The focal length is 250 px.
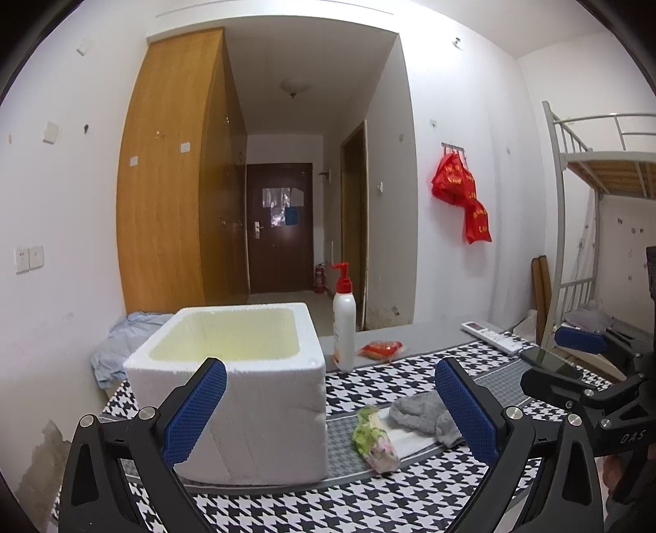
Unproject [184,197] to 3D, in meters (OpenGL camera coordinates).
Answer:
(-0.816, 0.488, -1.185)

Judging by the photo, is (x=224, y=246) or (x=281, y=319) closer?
(x=281, y=319)

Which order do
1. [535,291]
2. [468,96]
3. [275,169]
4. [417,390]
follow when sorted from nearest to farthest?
1. [417,390]
2. [468,96]
3. [535,291]
4. [275,169]

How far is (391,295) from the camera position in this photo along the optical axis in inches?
72.45

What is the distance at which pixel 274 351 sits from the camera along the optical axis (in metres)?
0.33

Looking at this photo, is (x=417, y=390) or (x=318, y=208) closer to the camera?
(x=417, y=390)

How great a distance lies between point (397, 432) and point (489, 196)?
1841 mm

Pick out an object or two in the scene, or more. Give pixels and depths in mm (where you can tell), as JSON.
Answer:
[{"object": "grey sock", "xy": [427, 414], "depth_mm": 283}, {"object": "white foam box", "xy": [238, 386], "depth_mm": 172}, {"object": "dark phone", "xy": [547, 359]}]

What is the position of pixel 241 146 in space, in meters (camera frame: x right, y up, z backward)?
(-1.156, 1.803, -2.791)

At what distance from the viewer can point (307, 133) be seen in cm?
349.8

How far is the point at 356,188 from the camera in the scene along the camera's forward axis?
108.75 inches

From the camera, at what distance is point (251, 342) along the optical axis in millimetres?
325

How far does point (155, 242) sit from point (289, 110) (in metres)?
2.49

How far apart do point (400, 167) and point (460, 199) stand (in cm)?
46.3

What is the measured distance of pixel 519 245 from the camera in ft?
5.50

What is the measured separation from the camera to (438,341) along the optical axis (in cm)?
55.3

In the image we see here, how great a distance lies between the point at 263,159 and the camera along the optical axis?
11.474ft

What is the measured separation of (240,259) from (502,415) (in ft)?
10.49
